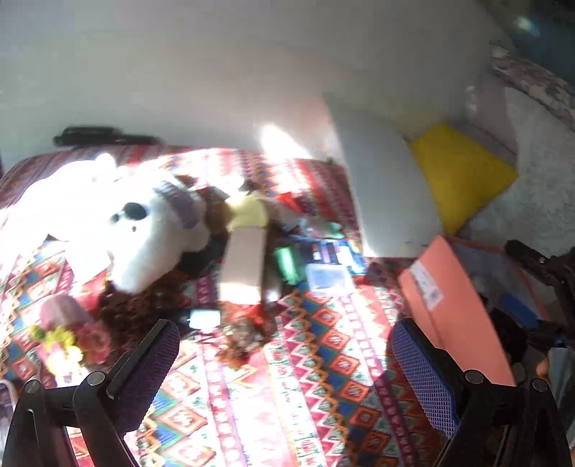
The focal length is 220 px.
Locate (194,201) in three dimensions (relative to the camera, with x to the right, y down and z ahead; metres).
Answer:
(-0.129, -0.050, 0.301)

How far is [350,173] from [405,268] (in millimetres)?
225

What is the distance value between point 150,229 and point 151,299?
4.41 inches

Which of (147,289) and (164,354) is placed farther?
(147,289)

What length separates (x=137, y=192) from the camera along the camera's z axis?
0.245m

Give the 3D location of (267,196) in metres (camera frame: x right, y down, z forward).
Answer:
(-0.035, -0.076, 0.423)

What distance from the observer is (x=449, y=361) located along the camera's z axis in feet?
0.210

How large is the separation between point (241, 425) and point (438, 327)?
1.027ft

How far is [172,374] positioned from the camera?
22.8cm

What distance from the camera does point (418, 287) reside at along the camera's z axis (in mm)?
335

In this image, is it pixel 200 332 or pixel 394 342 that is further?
pixel 200 332

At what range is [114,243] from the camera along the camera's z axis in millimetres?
243

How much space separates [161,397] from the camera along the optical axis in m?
0.200

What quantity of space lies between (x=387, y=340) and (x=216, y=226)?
334 mm

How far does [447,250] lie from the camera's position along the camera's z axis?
0.289 m

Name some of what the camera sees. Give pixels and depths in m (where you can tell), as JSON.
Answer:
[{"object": "clear plastic case", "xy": [329, 278]}, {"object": "patterned cloth", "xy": [316, 377]}, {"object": "white panel", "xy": [381, 186]}, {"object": "tan carton", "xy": [244, 265]}, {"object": "white wall", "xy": [216, 71]}, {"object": "white plush bear", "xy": [137, 222], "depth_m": 0.236}]

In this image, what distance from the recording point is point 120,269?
0.236m

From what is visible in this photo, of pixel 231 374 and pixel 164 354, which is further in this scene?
pixel 231 374
